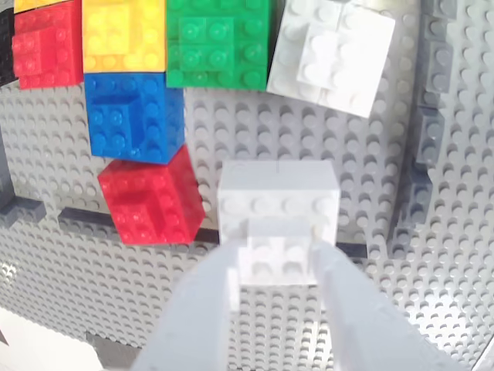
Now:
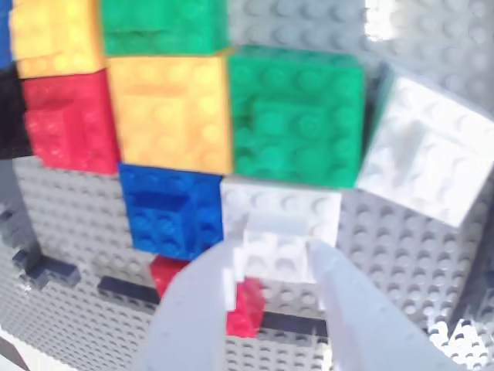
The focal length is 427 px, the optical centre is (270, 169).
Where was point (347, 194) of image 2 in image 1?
[270, 97]
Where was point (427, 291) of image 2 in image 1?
[358, 198]
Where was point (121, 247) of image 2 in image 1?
[81, 172]
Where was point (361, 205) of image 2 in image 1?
[283, 107]
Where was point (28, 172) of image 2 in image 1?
[5, 112]
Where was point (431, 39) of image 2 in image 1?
out of view
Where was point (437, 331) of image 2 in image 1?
[377, 248]
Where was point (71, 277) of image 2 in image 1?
[36, 210]
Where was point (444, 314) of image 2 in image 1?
[381, 226]
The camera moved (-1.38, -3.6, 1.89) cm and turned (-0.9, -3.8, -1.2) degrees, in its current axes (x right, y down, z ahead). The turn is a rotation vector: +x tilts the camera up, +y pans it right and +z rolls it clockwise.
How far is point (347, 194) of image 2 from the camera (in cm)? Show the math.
In image 1: (270, 97)
Lens distortion: small
With the camera's turn undone = (270, 97) rotated by (0.9, 3.8, 1.2) degrees = (300, 90)
Shift in y = 90 − 194 = -104 px
Pixels from centre = 90 − 169 = -79 px
Depth = (focal length × move down − pixels from centre × move ahead) ÷ shift = (427 × (-3.6) − (-79) × 1.89) ÷ (-104) = (-1537.2 − (-149.31)) ÷ (-104) = -1387.89 ÷ (-104) = 13.3 cm
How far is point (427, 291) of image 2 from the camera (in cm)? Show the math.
In image 1: (358, 198)
Lens distortion: too large to triangulate
Estimated depth ≈ 14.3 cm
